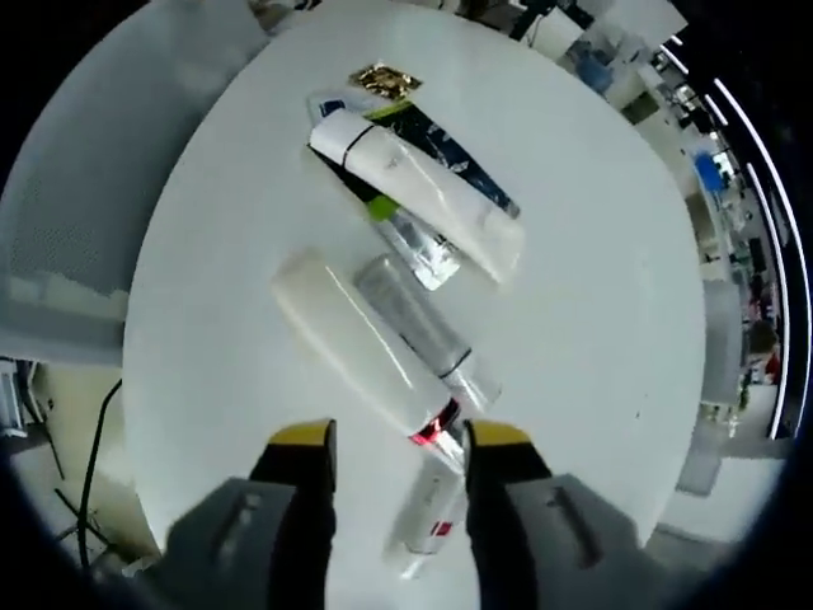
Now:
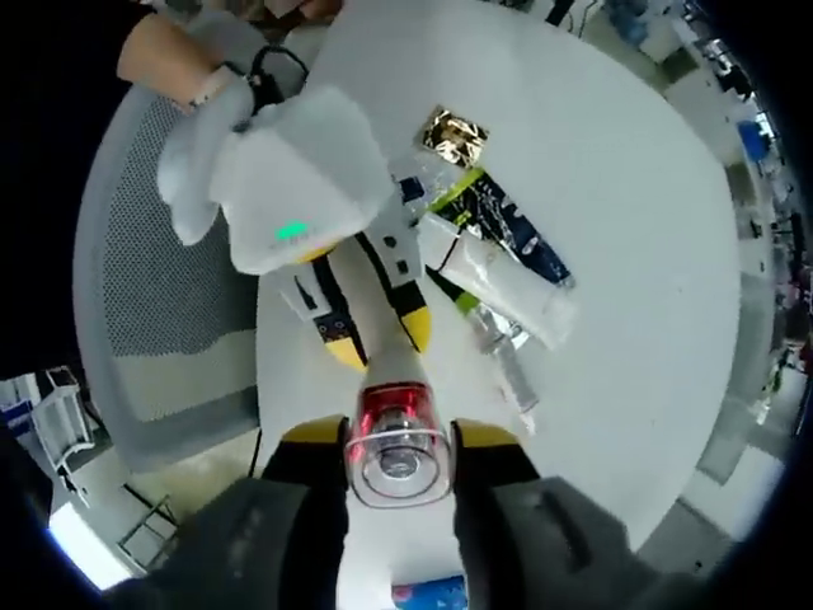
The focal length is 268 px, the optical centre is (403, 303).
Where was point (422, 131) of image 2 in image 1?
[356, 74]
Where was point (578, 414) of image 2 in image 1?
[549, 391]
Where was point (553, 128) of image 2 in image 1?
[490, 91]
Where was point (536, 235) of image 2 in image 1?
[468, 159]
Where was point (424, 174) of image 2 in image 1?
[350, 100]
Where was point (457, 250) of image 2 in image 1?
[370, 137]
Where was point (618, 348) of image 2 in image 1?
[586, 306]
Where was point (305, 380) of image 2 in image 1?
[174, 298]
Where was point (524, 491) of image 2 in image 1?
on the gripper
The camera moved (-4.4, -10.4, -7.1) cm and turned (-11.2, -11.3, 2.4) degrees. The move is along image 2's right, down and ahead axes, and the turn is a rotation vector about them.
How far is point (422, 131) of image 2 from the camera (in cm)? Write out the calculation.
Same point in image 1: (356, 74)
Lens distortion: too large to triangulate
Depth: about 23.3 cm
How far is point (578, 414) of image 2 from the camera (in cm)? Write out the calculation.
Same point in image 1: (549, 391)
Lens distortion: too large to triangulate
Depth: about 25.8 cm
